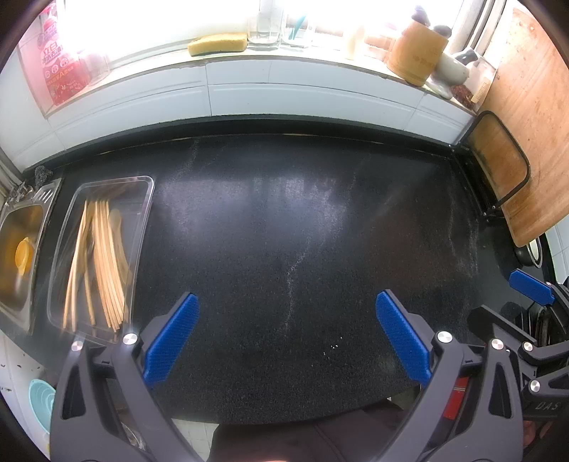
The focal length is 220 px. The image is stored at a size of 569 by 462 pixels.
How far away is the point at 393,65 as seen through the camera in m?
0.31

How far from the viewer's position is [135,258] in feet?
0.95

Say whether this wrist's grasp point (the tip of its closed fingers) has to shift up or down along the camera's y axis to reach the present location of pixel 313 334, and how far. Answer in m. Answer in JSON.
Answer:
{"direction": "down", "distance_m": 0.110}

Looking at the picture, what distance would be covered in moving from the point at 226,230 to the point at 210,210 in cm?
4.8

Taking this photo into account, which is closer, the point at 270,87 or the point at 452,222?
the point at 270,87

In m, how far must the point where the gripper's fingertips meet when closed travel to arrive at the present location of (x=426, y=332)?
0.09

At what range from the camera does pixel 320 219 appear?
357 mm

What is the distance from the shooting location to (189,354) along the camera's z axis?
0.24 m

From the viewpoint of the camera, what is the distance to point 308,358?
0.863 feet

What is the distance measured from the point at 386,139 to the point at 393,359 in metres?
0.47

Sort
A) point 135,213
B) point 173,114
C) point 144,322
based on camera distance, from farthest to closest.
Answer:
point 173,114
point 135,213
point 144,322

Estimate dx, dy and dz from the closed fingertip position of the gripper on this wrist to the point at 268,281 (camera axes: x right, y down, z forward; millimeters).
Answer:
(-23, 38, 174)

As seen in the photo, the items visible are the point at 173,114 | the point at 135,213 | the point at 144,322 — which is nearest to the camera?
the point at 144,322

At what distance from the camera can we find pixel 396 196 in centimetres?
40.2

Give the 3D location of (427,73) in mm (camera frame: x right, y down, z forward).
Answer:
(300, -332, 290)

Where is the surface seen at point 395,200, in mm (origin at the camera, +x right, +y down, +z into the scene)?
(222, -61, 396)

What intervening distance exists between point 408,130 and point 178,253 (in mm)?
579

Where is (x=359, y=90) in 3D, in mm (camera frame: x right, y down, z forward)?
(150, -284, 357)

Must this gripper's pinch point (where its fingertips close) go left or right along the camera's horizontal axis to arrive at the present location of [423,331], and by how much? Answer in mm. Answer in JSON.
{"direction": "right", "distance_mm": 58}

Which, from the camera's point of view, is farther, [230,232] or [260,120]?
[260,120]

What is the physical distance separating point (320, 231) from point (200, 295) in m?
0.21

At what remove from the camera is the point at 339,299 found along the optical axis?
30.4 cm

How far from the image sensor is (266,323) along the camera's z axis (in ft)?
0.92

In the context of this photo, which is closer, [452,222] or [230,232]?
[230,232]

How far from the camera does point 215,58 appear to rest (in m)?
0.28

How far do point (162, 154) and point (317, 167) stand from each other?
323 millimetres
